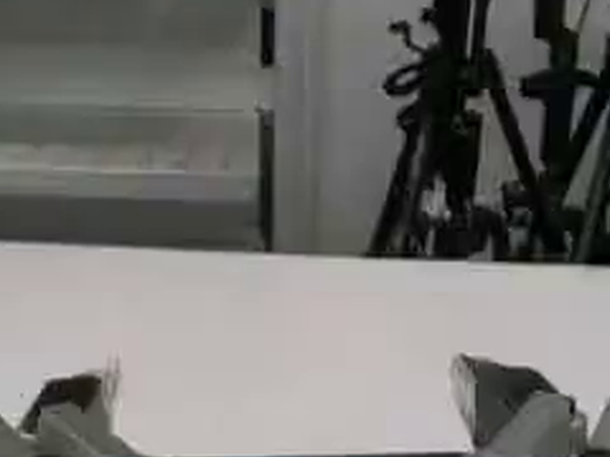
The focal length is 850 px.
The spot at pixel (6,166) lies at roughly 1.13 m from the camera.
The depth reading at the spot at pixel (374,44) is 1.53 m.
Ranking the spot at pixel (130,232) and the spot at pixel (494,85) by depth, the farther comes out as the spot at pixel (130,232).
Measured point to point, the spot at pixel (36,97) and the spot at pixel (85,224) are 0.24 m apart.
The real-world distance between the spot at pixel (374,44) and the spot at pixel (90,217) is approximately 0.60 m.
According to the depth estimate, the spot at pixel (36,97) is 1.46 m from the camera.
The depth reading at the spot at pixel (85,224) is 1.50 m.
